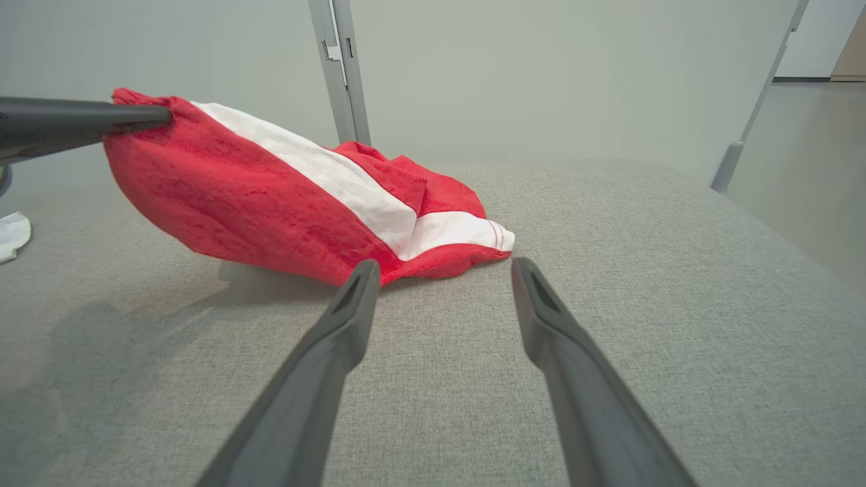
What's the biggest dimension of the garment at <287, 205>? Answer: Around 9.7 inches.
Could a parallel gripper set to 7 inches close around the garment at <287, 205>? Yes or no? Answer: Yes.
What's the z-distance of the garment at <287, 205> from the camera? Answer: Around 7.7 inches.
